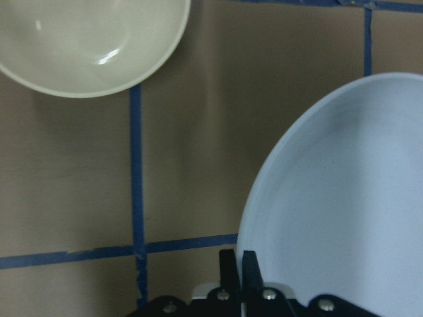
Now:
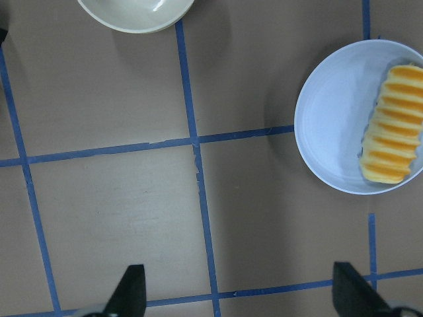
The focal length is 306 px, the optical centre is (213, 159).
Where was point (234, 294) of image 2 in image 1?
out of view
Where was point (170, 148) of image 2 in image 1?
[100, 260]
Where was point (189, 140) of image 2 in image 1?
[131, 249]
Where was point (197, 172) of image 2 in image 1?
[139, 296]
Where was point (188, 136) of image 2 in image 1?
[130, 243]
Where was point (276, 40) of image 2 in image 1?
[262, 122]
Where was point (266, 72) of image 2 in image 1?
[246, 161]
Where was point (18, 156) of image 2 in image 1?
out of view
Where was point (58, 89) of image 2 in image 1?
out of view
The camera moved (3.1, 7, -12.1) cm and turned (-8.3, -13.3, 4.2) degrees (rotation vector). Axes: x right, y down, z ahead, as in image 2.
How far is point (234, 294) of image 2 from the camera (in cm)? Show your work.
Same point in image 1: out of view, so can't triangulate
Estimated depth ≈ 46.5 cm
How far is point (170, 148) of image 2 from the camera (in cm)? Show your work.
Same point in image 1: (100, 260)
Lens distortion: small
Without the rotation = (100, 260) rotated by (8.3, 13.3, -4.2) degrees = (184, 214)
Disparity in y = 214 - 148 = 66 px
Pixels from centre = 214 - 159 = 55 px
Depth = (focal length × move down - pixels from centre × move ahead) / disparity = (306 × 7 - 55 × (-12.1)) / 66 = (2142 - (-665.5)) / 66 = 2807.5 / 66 = 42.5 cm
